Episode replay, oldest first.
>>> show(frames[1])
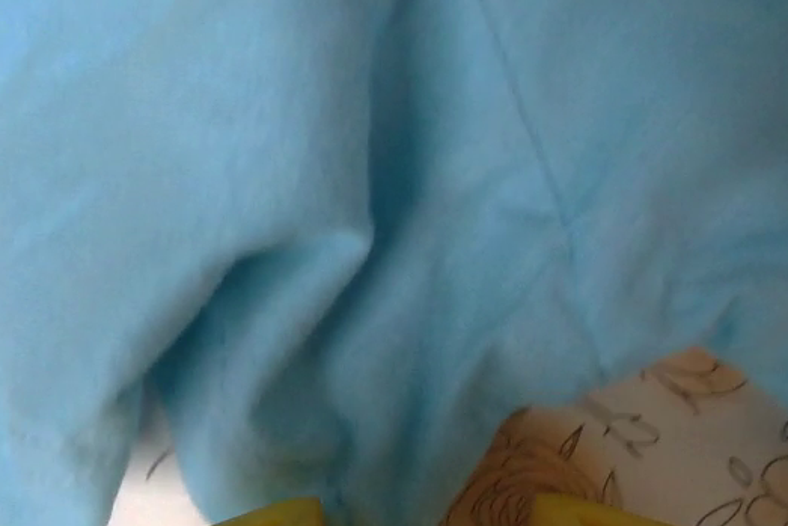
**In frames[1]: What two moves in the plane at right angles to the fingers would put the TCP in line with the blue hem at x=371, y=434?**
0.9 centimetres left / 1.2 centimetres up

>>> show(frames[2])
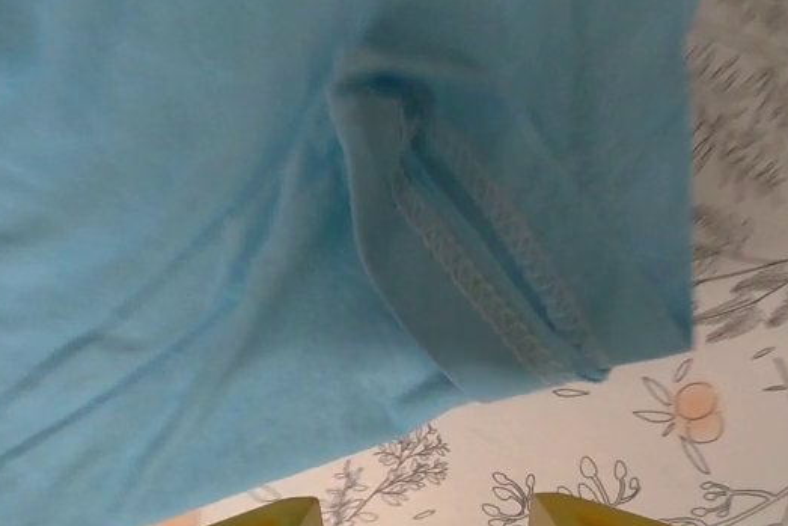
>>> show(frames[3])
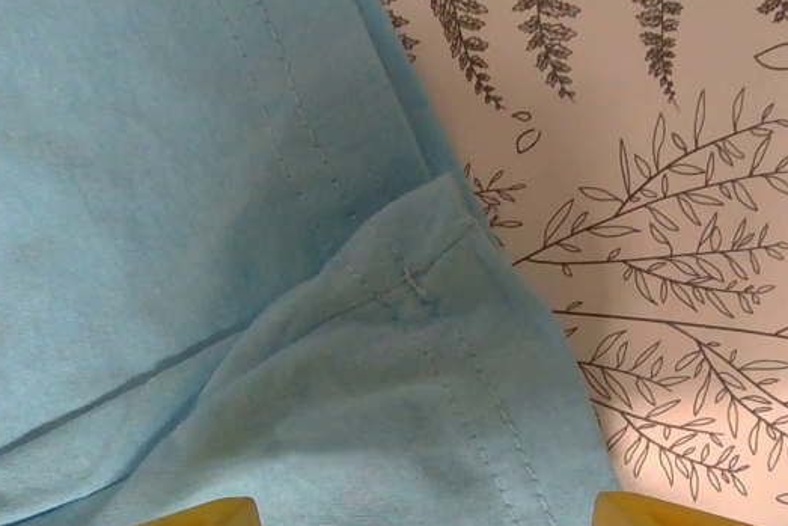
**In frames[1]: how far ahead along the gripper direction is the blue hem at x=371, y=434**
0.7 centimetres

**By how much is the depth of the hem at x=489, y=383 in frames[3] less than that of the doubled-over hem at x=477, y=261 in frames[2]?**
3.3 centimetres

